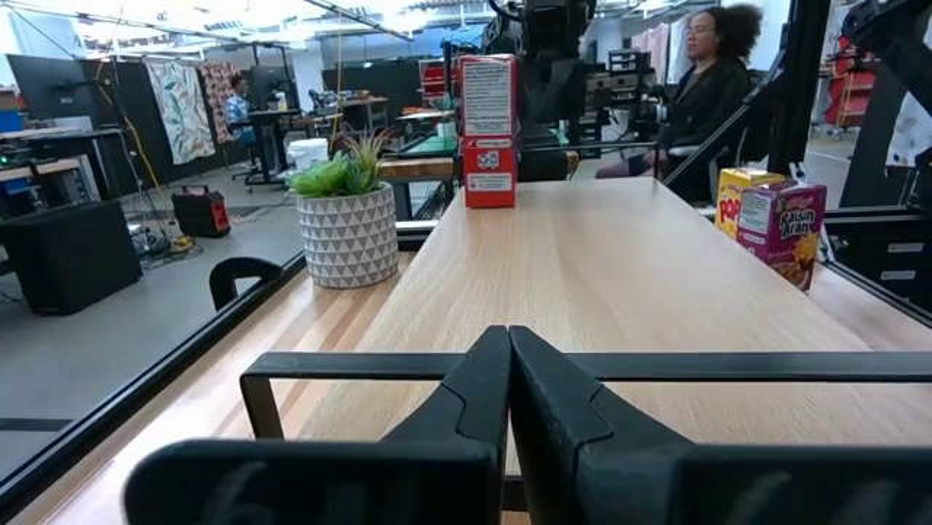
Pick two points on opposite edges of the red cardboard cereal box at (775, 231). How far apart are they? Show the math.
True size: about 8.7 cm
Opposite edges: (738, 225), (819, 238)
Size in pixels = sqrt((819 - 738)^2 + (238 - 225)^2) = 82 px
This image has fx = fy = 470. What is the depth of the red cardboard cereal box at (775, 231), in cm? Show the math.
Depth = focal length * true size / size in pixels = 470 * 8.7 / 82 = 49.9 cm
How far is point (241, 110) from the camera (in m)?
5.044
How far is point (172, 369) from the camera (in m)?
0.461
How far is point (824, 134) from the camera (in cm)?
503.4
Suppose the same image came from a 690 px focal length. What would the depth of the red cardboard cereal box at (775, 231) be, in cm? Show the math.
Depth = focal length * true size / size in pixels = 690 * 8.7 / 82 = 73.2 cm
